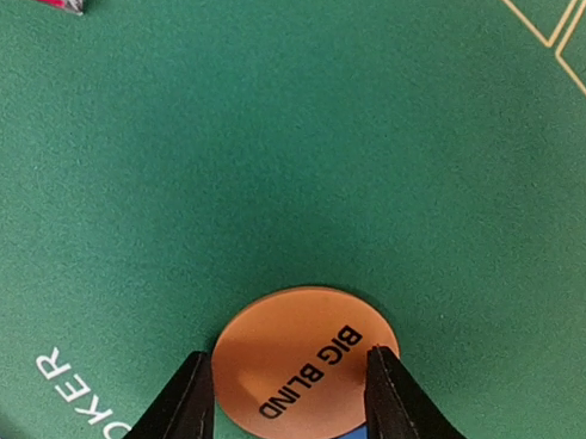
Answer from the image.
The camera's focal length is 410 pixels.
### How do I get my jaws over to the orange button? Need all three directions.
Move the gripper 0 mm to the left, 3 mm up and 1 mm forward.

